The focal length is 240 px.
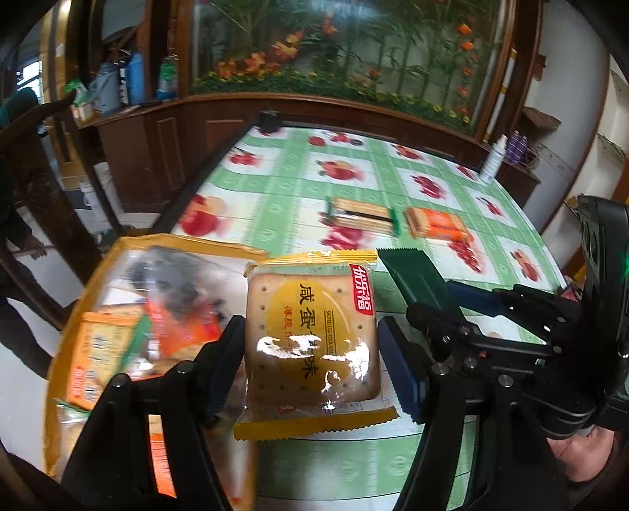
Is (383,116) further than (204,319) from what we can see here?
Yes

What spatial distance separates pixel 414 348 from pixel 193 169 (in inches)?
63.13

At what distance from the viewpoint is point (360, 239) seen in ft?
1.066

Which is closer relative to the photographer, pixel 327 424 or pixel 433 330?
pixel 327 424

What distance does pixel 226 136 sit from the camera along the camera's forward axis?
1.180 meters

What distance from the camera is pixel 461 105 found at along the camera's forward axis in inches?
40.69

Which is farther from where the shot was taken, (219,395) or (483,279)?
(483,279)

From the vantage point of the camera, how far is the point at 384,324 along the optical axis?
0.358 ft

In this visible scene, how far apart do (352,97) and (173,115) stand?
0.983 meters

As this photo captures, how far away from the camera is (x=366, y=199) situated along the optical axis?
0.392 metres

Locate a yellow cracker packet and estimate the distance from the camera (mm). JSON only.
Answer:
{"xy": [313, 334], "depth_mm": 113}

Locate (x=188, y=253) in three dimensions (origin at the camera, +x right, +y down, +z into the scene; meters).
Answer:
(-0.126, -0.006, 0.226)

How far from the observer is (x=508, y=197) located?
0.534 m

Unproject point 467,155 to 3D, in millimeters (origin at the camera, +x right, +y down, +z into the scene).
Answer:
(978, -652, 1188)

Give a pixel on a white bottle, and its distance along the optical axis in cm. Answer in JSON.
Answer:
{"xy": [493, 159], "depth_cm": 53.0}

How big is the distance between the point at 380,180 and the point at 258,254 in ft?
1.065

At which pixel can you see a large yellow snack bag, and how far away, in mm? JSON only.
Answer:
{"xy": [118, 315], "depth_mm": 160}

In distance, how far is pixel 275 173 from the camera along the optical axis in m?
0.417

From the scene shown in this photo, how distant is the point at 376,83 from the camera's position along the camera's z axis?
1021 millimetres

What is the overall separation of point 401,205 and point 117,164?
5.281 feet
